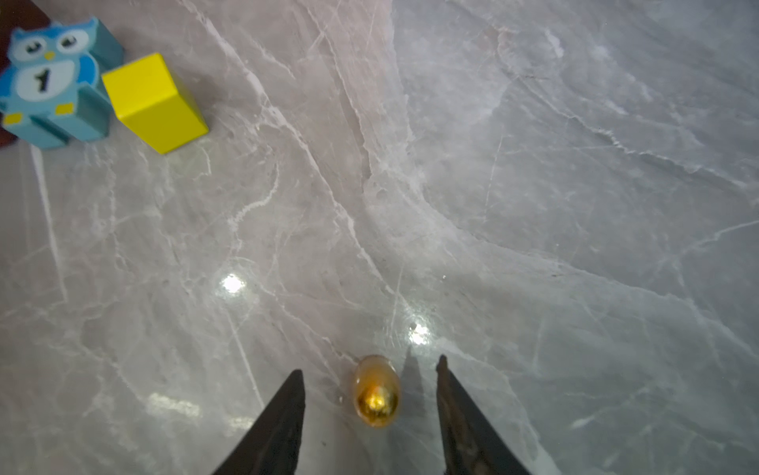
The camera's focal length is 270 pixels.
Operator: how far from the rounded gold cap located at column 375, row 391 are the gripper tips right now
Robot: 0.9 centimeters.
